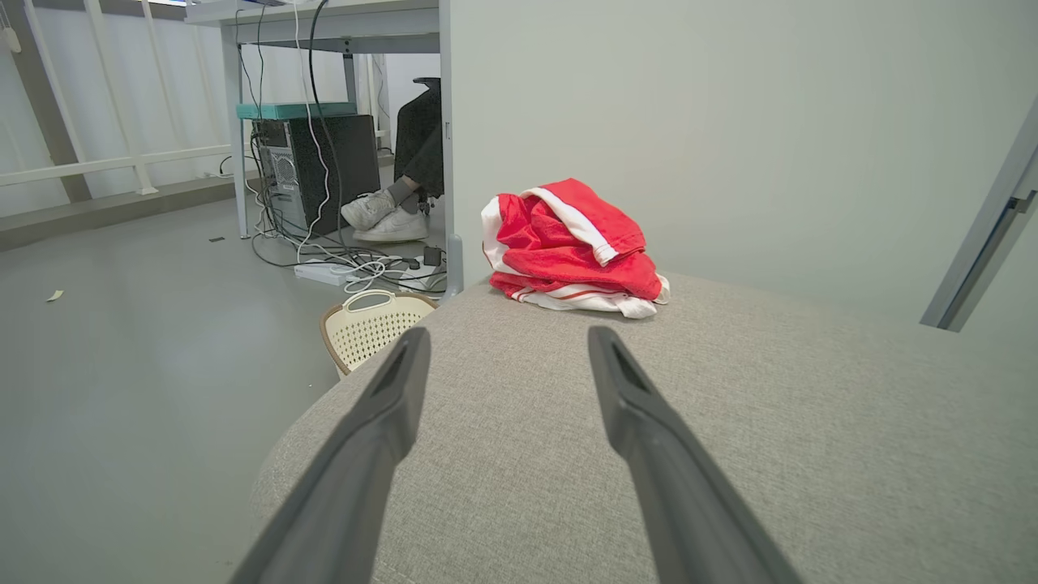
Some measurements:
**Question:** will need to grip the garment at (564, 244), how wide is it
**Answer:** Looks like 0.18 m.

